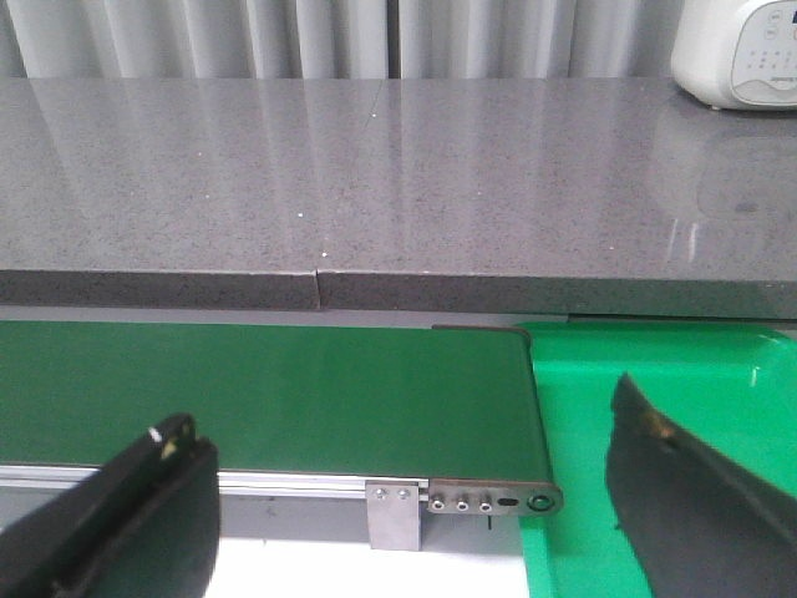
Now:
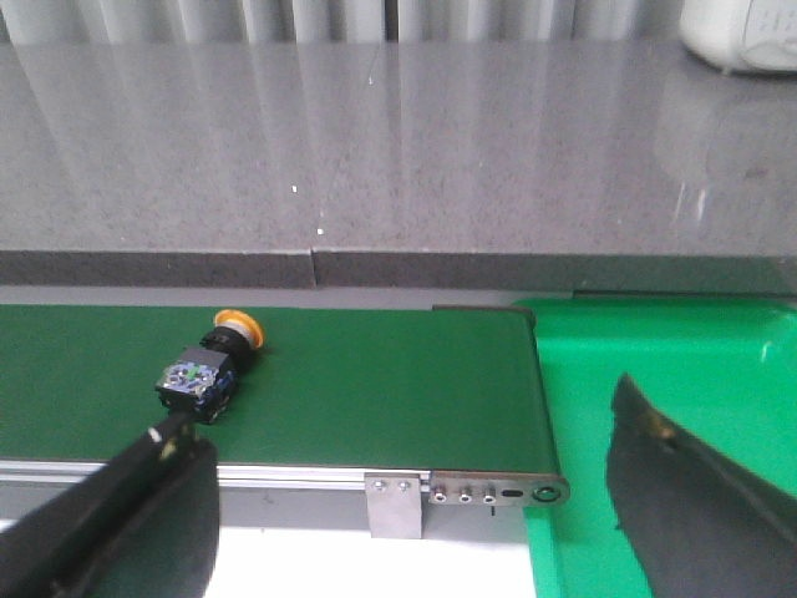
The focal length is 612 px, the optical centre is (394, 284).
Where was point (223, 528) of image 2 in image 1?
[224, 538]
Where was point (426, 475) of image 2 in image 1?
[425, 483]
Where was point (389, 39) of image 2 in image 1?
[391, 76]
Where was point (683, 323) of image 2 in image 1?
[674, 346]
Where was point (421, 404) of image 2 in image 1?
[420, 417]
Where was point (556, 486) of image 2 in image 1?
[550, 495]
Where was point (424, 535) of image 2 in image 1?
[422, 547]
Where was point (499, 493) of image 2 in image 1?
[496, 502]
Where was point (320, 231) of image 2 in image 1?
[325, 254]
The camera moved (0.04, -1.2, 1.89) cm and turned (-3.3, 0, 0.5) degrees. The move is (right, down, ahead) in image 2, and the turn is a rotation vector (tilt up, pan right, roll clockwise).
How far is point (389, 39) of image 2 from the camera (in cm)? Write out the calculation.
In image 1: (391, 76)
Lens distortion: small
Without the rotation = (391, 76) rotated by (3.3, 0, -0.5) degrees = (389, 36)
Disparity in y = 36 − 39 = -3 px, too small to triangulate
Depth ≈ 105.2 cm
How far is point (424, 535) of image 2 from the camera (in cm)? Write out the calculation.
In image 1: (422, 547)
Lens distortion: small
Without the rotation = (422, 547) rotated by (3.3, 0, -0.5) degrees = (423, 506)
Disparity in y = 506 − 535 = -29 px
Pixels from centre = 506 − 284 = 222 px
Depth = (focal length × move down − pixels from centre × move ahead) / disparity = (612 × (-1.2) − 222 × 1.89) / (-29) = (-734.4 − 419.58) / (-29) = -1153.98 / (-29) = 39.8 cm
